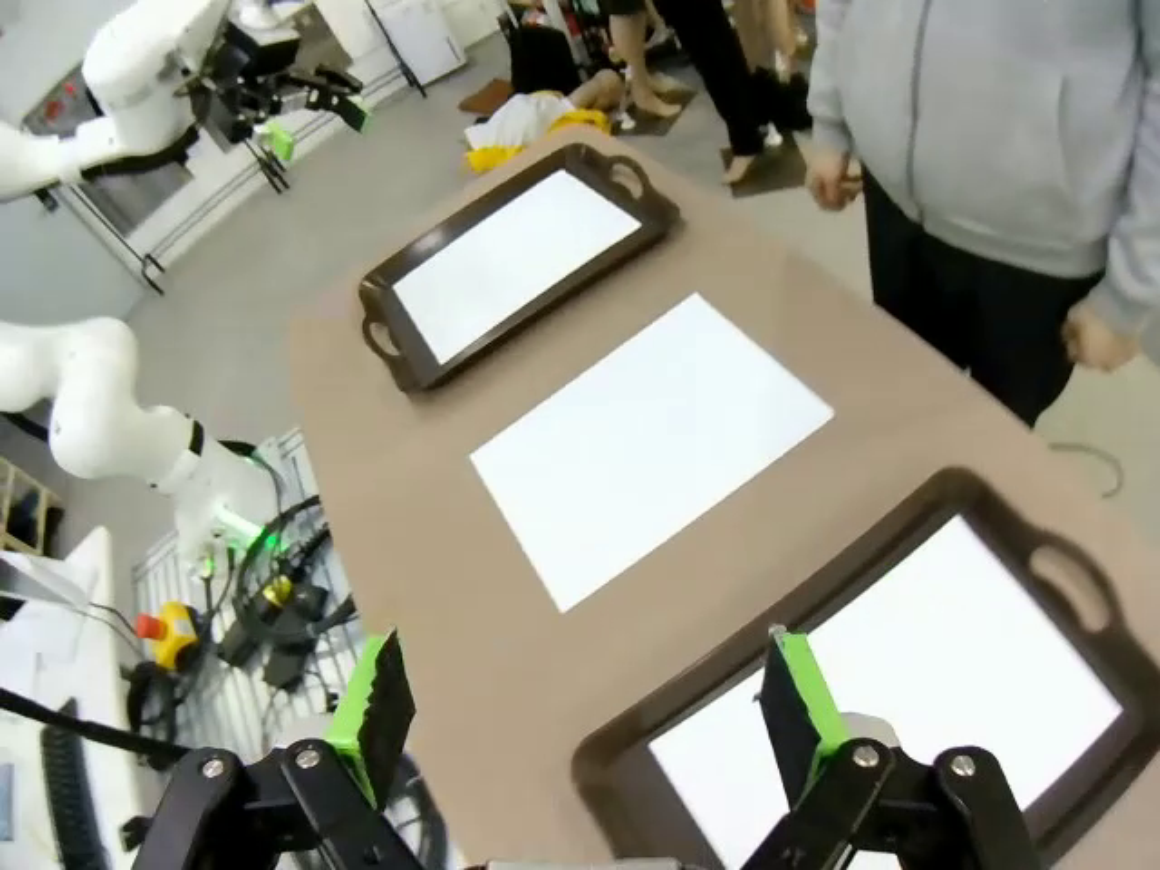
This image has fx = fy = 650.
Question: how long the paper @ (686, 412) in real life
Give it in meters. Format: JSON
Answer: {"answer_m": 0.295}

